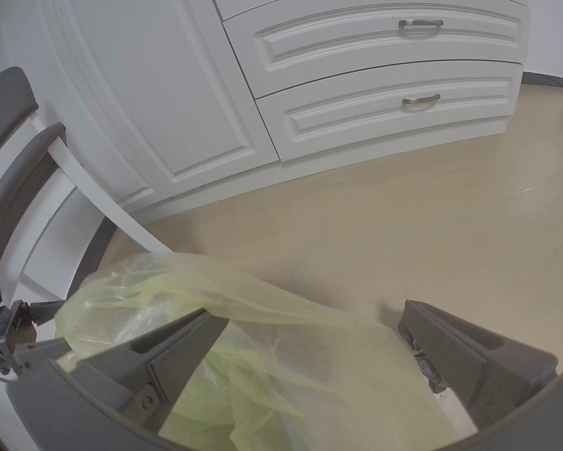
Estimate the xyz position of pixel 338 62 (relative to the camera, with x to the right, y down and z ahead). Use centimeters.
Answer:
(10.8, -33.7, 30.9)

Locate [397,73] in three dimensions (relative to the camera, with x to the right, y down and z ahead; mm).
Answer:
(248, -337, 305)

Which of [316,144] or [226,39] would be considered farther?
[316,144]

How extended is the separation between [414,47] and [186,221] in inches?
32.72

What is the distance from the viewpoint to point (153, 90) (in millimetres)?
363

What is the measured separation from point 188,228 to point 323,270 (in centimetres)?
48.5

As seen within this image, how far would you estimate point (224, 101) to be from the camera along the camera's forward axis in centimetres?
39.4

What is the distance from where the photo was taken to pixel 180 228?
0.659 m

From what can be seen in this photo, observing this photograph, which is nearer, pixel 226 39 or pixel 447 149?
pixel 226 39

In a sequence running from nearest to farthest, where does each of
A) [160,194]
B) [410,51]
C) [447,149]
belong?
[410,51] → [447,149] → [160,194]

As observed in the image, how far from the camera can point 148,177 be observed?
0.573m

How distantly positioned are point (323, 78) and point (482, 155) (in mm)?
513

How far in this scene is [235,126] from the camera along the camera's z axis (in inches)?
17.55

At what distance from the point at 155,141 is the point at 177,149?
2.76 inches

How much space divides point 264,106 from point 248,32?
16.4cm

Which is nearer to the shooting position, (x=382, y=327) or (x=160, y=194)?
(x=382, y=327)

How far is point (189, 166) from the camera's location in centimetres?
54.2

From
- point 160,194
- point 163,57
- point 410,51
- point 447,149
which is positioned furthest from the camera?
point 160,194

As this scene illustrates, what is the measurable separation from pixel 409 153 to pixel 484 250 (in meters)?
0.347

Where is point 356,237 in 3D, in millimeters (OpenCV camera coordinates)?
(159, 27, 396)

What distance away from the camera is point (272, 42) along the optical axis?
0.947 ft

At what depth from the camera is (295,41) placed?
0.934 feet

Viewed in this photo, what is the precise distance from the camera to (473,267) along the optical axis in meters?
0.253
